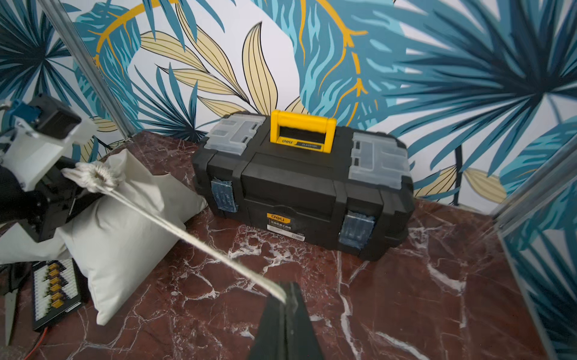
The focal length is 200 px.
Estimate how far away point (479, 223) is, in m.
0.483
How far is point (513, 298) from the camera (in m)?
0.377
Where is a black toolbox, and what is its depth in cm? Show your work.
Location: (333, 198)
Edge pixels: (199, 145), (413, 208)
Size in pixels = sqrt((413 - 199)^2 + (208 - 145)^2) = 223 px
Physical size ≈ 38.7 cm
Distance from the camera = focal length * physical size / size in pixels = 200 * 38.7 / 223 = 34.7 cm
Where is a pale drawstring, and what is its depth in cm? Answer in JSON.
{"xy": [95, 176], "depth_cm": 26.9}
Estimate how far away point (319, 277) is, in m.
0.405
